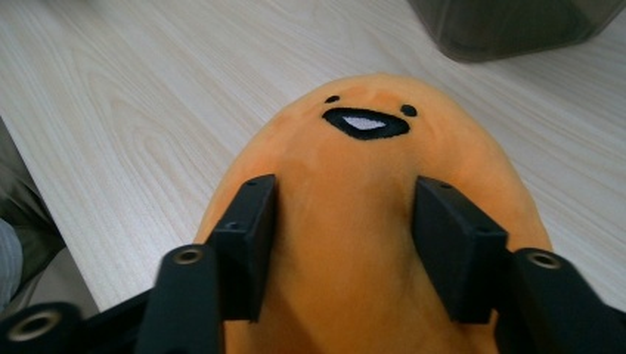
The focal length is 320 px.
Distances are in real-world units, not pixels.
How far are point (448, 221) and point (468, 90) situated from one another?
17.8cm

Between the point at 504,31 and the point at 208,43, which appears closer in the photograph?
the point at 504,31

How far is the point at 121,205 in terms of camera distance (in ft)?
0.637

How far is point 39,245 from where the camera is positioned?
31.6 centimetres

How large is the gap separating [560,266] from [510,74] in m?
0.209

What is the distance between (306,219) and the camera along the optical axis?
97 millimetres

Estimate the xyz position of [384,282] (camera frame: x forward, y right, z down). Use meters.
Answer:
(0.089, 0.020, 0.029)

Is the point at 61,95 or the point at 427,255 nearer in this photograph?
the point at 427,255

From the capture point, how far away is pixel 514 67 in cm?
23.0

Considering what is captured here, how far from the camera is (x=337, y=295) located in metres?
0.088

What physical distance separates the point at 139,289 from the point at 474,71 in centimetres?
25.7

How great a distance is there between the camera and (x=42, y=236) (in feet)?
1.068

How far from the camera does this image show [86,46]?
275 millimetres

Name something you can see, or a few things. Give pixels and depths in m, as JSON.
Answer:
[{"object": "plush", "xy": [369, 148], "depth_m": 0.112}]

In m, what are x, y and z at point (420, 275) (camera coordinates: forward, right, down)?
(0.092, 0.031, 0.028)

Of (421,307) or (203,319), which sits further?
(421,307)

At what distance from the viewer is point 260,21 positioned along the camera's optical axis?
27.6 centimetres

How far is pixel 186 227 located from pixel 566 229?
0.208 m
